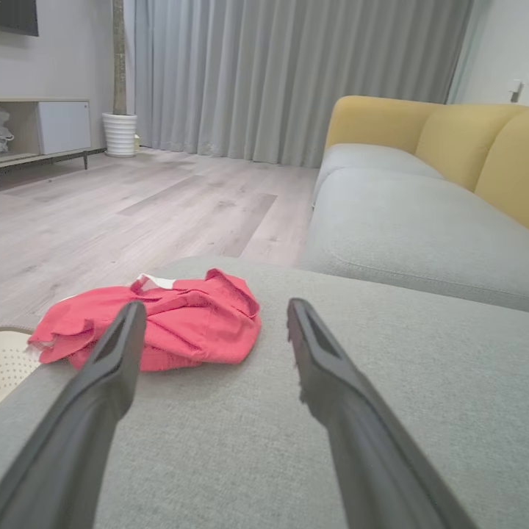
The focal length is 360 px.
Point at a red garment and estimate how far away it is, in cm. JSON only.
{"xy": [202, 329], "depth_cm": 31.8}
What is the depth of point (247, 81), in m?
3.564
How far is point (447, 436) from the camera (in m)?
0.264
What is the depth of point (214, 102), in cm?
374.2
